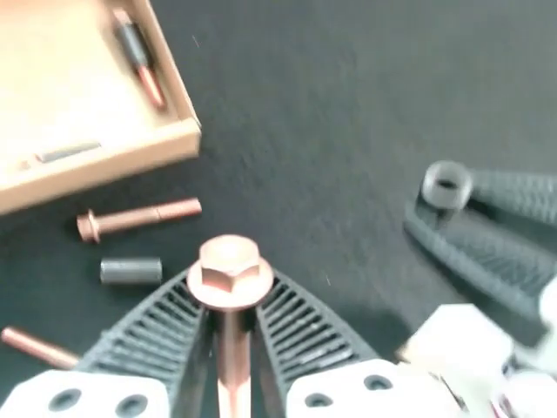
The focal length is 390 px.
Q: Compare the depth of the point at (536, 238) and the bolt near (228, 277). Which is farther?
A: The point at (536, 238).
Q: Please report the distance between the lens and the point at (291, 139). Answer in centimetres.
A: Approx. 30.1cm.
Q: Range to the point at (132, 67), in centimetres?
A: Approx. 29.2cm.
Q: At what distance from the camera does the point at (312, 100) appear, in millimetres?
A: Approx. 316mm.
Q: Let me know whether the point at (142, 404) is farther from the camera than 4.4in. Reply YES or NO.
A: NO.
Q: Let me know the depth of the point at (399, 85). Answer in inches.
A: Approx. 13.2in.
